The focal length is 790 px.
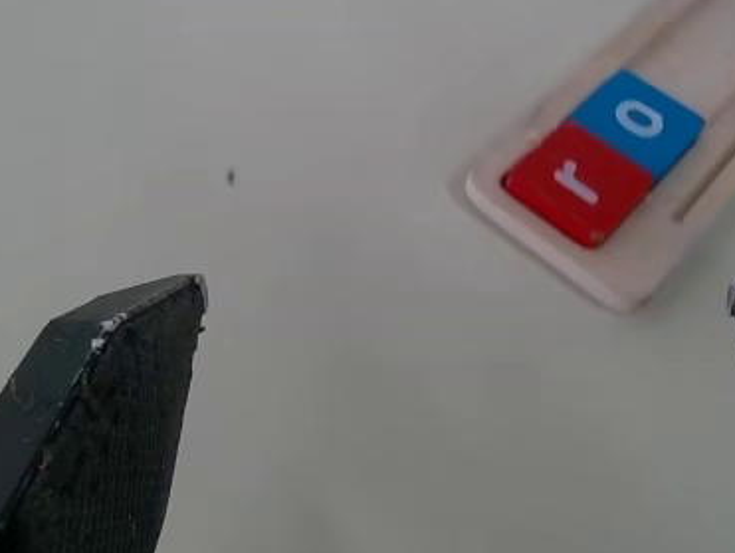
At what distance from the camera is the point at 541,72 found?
0.238 meters

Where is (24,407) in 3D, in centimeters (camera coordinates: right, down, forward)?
(-2.9, 1.1, 6.7)

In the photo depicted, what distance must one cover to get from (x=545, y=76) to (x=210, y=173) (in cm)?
10.8

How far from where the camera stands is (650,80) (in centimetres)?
24.2

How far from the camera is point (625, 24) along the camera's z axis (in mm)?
254

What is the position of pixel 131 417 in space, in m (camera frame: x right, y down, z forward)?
(-0.023, 0.014, 0.077)

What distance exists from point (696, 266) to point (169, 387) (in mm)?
161

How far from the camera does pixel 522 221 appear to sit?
0.208m

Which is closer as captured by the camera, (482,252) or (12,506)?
(12,506)

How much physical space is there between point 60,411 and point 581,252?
16.2cm

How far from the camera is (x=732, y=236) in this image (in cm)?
21.2

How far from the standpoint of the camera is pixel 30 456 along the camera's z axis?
6.2 centimetres

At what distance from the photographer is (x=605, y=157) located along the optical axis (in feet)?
0.712

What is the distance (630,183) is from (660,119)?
1.11 inches

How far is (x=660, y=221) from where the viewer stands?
0.213 meters

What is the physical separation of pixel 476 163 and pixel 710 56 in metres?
0.097

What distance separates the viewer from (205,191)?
0.654 feet

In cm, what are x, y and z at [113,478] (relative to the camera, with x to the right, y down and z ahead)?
(-2.3, 1.9, 7.3)
